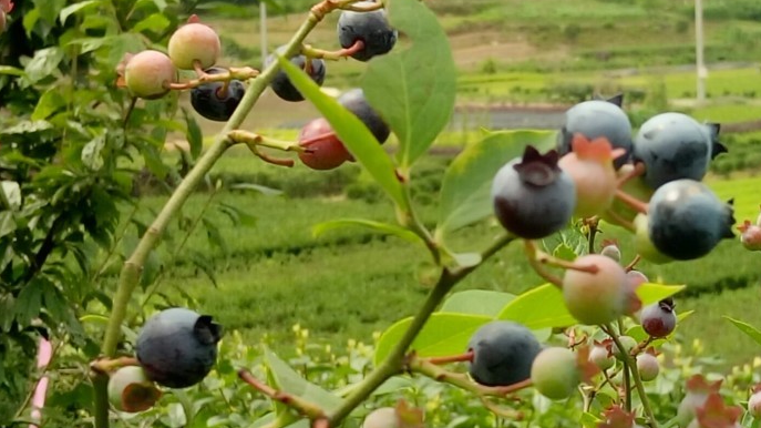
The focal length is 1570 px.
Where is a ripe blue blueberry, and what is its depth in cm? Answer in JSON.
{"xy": [675, 148], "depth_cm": 29.4}
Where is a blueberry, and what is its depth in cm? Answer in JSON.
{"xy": [533, 195], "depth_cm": 28.8}
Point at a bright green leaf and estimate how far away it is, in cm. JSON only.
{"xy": [413, 77], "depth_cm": 29.2}
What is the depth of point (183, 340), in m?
0.298
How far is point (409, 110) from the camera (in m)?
0.292
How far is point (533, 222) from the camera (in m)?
0.287
